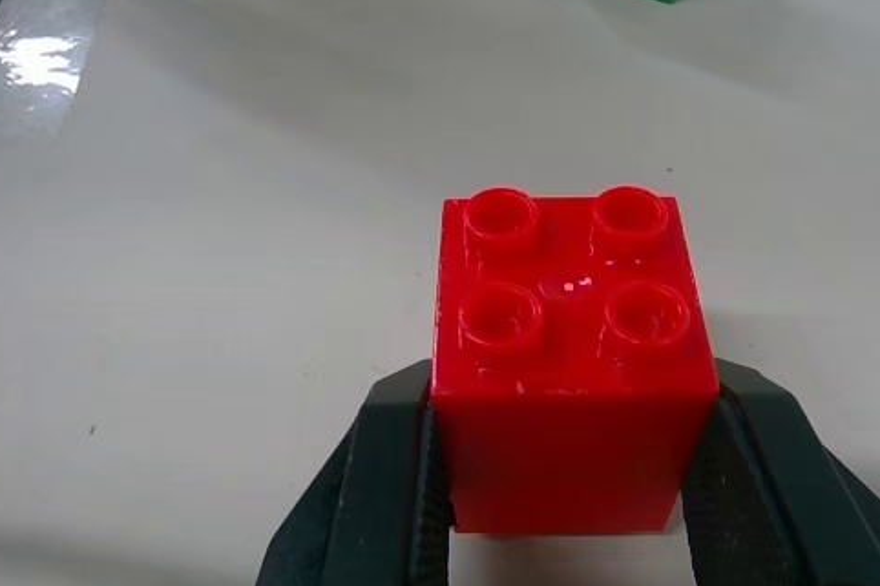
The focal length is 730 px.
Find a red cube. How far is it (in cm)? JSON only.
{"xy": [576, 386], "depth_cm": 7.5}
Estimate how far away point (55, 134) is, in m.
0.15
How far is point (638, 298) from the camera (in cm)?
8.0
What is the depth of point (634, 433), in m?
0.08
